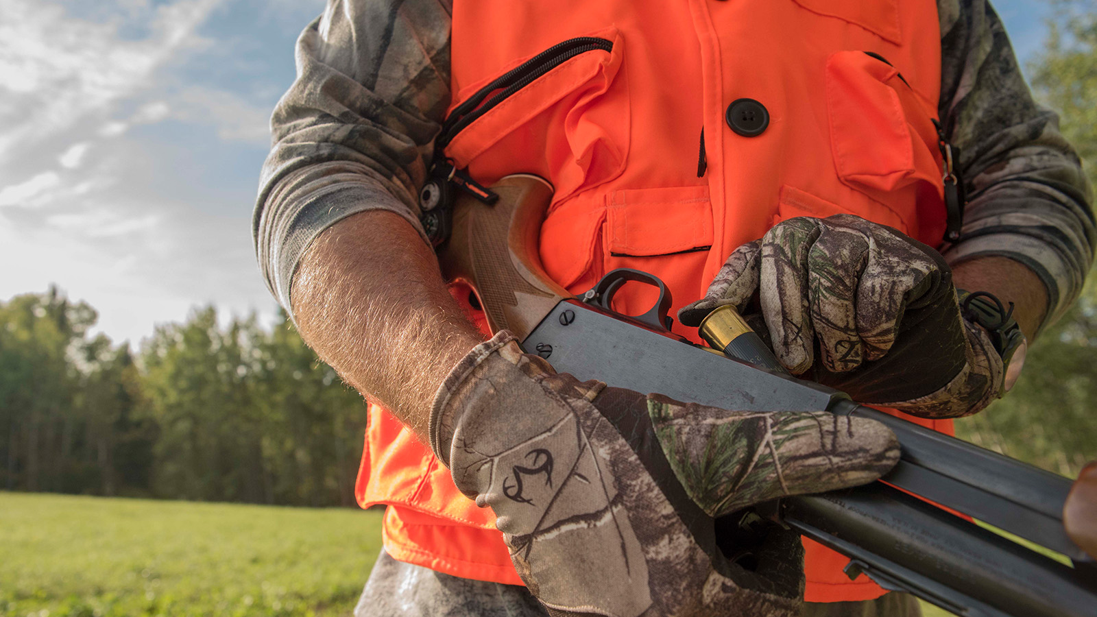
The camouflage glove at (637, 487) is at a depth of 33.3 centimeters.
